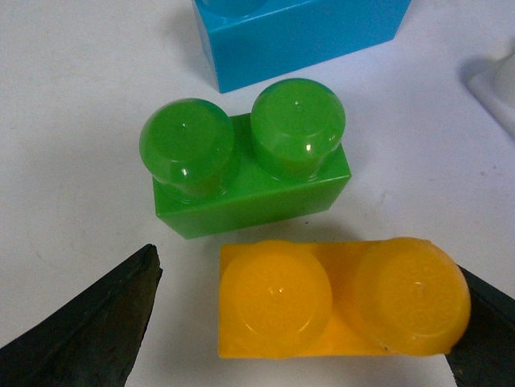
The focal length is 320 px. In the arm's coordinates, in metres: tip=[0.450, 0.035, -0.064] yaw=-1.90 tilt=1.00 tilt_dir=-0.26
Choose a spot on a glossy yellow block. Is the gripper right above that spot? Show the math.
Glossy yellow block: at (342, 299)
Going straight down, the gripper lands at: (284, 265)
Offset right in the picture ~ 0.015 m
Offset up in the picture ~ -0.013 m
Picture right, in the arm's axes = (cos(yaw), sin(yaw)) = (cos(-1.90), sin(-1.90)) = (-0.323, -0.946)
Picture up, in the arm's axes = (-sin(yaw), cos(yaw)) = (0.946, -0.323)
Move = offset right * picture right + offset up * picture up = 0.015 * (-0.323, -0.946) + (-0.013) * (0.946, -0.323) = (-0.017, -0.010) m
Target = tip + move = (0.450, 0.035) + (-0.017, -0.010) = (0.433, 0.025) m
Length of the move = sqrt((-0.017)**2 + (-0.010)**2) = 0.01972 m
Lined up (within 0.02 m)? 0.01972 < 0.02, so yes
